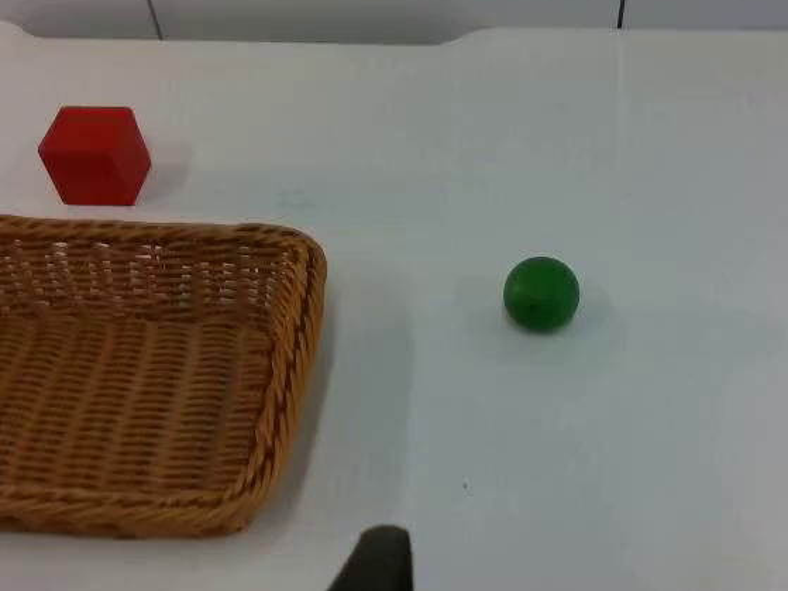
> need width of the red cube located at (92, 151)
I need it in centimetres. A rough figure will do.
7 centimetres.
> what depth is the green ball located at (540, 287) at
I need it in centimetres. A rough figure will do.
49 centimetres.
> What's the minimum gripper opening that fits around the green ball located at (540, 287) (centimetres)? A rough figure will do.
4 centimetres.
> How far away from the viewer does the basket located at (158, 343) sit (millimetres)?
496 millimetres.
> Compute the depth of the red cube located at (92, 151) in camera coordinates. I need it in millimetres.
558 millimetres.
